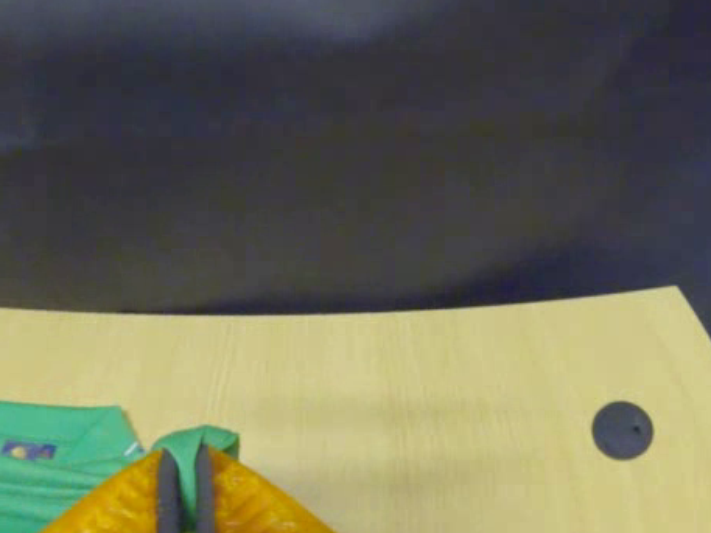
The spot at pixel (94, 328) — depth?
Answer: Roughly 346 millimeters.
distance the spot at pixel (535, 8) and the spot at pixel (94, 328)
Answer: Roughly 393 millimeters.
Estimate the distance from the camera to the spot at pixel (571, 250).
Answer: Roughly 373 millimeters.
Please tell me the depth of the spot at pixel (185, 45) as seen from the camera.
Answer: Roughly 218 millimeters.
